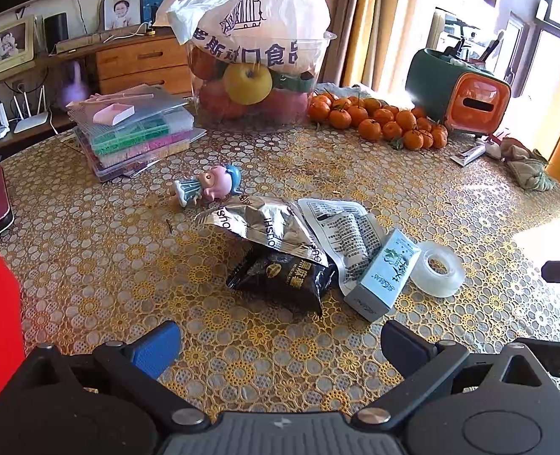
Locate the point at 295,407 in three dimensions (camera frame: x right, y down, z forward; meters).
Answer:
(0.010, 0.114, 0.176)

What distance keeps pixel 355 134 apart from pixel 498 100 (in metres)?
0.343

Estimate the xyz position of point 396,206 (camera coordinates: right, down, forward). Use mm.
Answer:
(133, -25, 342)

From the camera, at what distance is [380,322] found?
0.229m

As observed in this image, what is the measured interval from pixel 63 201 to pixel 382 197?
1.217 feet

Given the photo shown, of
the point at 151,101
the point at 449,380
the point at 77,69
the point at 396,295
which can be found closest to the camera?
the point at 449,380

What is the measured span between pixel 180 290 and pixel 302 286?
9.7cm

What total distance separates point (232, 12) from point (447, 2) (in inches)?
65.12

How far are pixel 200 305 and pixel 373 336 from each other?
0.435 ft

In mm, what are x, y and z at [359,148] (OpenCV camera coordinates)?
(114, -114, 436)

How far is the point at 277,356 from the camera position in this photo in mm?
203

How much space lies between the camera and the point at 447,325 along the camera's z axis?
22.9 centimetres

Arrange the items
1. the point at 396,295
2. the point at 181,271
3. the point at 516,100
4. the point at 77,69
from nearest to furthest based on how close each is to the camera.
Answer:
the point at 396,295 < the point at 181,271 < the point at 77,69 < the point at 516,100

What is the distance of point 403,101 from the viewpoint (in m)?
0.633

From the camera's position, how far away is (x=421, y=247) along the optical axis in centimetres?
27.6

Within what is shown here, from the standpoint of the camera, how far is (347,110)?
1.591ft

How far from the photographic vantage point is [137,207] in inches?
11.92

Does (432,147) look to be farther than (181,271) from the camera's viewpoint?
Yes

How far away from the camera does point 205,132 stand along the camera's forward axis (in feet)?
1.396

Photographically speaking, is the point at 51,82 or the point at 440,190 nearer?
the point at 440,190

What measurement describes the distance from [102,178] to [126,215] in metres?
0.076

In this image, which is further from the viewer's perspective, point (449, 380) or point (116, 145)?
point (116, 145)

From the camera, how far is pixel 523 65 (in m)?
1.775
